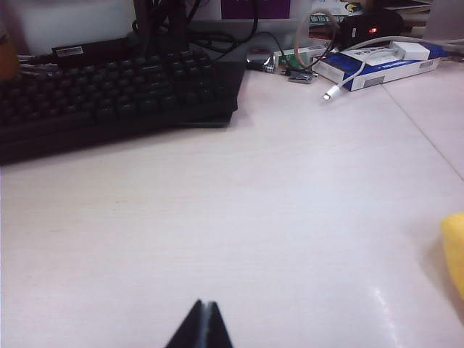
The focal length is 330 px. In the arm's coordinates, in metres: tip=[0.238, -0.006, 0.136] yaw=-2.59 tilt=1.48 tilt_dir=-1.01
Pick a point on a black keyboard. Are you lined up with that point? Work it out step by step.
Black keyboard: pixel (77, 106)
Spot straight below the gripper: below the image
Offset right in the image: about -0.178 m
Offset up in the image: about 0.293 m
Image right, in the arm's axes = (cos(yaw), sin(yaw)) = (cos(-2.59), sin(-2.59)) = (-0.852, -0.524)
Image up, in the arm's axes = (-sin(yaw), cos(yaw)) = (0.524, -0.852)
Move = offset right * image right + offset up * image up = -0.178 * (-0.852, -0.524) + 0.293 * (0.524, -0.852) = (0.305, -0.156) m
New position = tip + move = (0.238, -0.006) + (0.305, -0.156) = (0.543, -0.162) m
Length of the move = sqrt(0.305^2 + (-0.156)^2) = 0.343 m
Lined up (within 0.02 m)? 0.343 >= 0.02, so no
